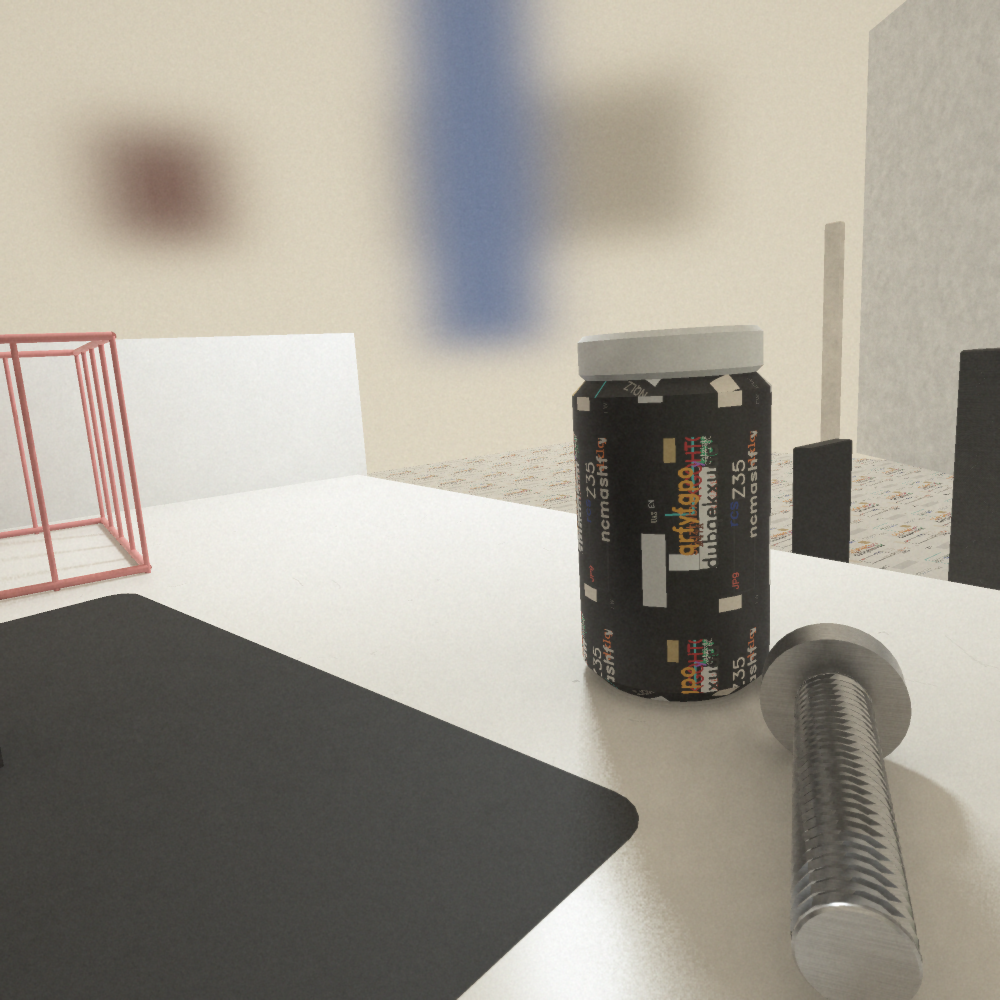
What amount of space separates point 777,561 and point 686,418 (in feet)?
0.692

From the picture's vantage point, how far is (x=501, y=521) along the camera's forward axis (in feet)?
1.796

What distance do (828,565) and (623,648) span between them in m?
0.196

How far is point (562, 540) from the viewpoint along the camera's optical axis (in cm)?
47.9

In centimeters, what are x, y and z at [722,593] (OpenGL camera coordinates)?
(7.2, -3.0, -23.6)

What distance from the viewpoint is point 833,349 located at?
253.1 cm

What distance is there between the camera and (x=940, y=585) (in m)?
0.349

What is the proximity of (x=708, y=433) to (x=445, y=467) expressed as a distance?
5075mm

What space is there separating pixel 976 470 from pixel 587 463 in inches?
64.60

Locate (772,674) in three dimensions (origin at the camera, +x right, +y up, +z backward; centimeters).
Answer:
(7.7, -4.9, -20.6)

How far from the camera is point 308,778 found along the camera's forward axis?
0.216 metres

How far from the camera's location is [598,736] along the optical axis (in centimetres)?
23.0

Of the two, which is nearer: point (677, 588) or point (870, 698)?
point (870, 698)

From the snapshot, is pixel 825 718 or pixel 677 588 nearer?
pixel 825 718

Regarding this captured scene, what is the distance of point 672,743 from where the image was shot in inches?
8.78

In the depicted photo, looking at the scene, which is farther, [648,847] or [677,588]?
[677,588]

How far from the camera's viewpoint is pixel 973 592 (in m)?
0.337
